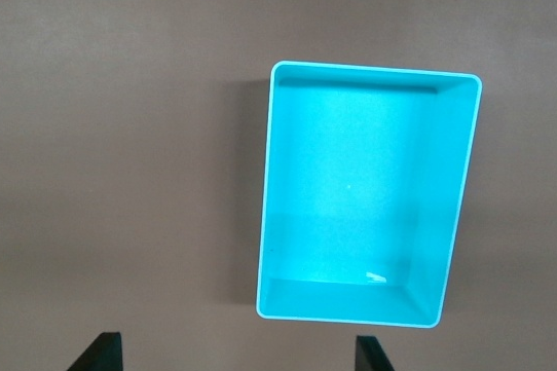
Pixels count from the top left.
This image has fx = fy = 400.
the bin located at (348, 187) left-right relation to gripper - Right
fingertips to the bin located at (348, 187) along approach axis - 41.5 cm
tool-frame up/down offset to the bin located at (348, 187) - Up: 2.7 cm
